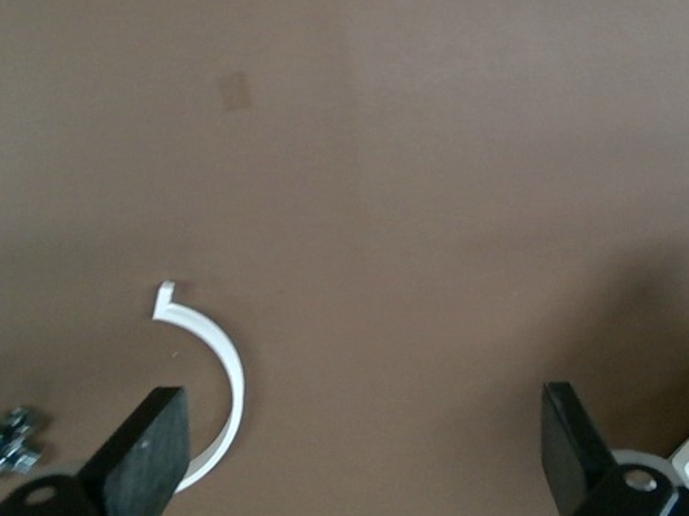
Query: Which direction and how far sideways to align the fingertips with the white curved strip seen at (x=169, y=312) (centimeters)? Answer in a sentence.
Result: Seen from the wrist camera, the white curved strip seen at (x=169, y=312) is offset from the fingertips by 18 cm left.
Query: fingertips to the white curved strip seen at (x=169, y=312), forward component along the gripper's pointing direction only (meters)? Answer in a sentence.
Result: Along where the gripper points, the separation between its tips and the white curved strip seen at (x=169, y=312) is 0.32 m.
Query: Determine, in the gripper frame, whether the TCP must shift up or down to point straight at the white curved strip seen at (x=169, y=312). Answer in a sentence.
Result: For pointing at the white curved strip seen at (x=169, y=312), the required vertical shift in the tool frame is down.
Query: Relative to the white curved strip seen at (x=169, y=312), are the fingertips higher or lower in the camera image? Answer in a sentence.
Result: In the camera image, the fingertips appear lower than the white curved strip seen at (x=169, y=312).
